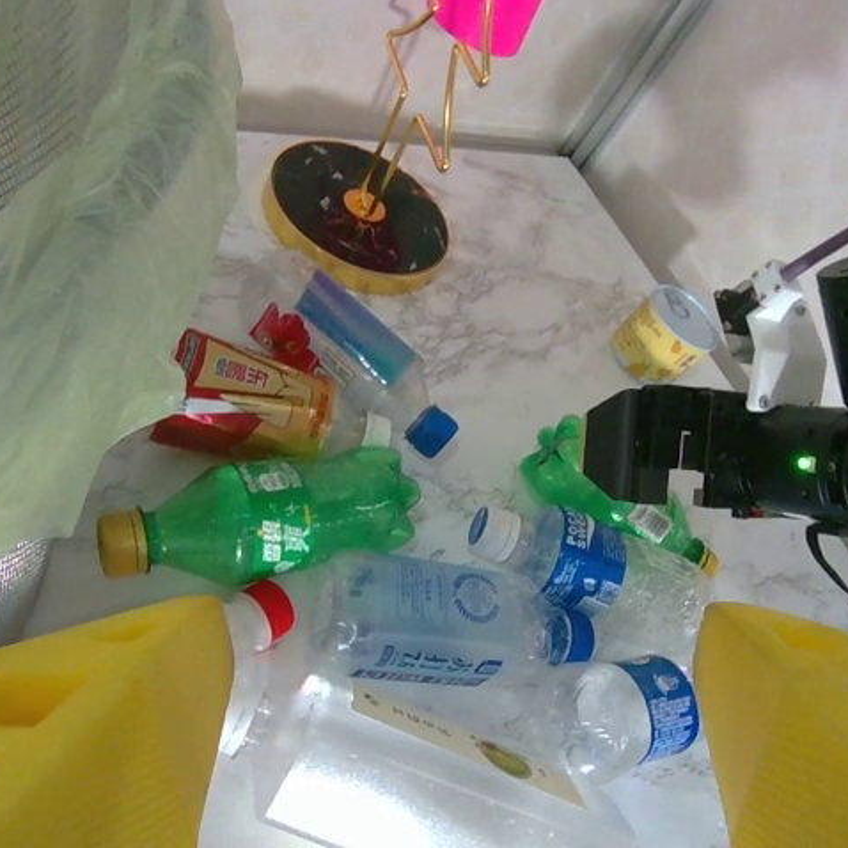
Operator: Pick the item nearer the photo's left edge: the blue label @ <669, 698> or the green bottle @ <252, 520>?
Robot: The green bottle
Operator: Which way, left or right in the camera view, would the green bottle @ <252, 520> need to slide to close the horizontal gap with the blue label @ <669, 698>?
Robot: Right
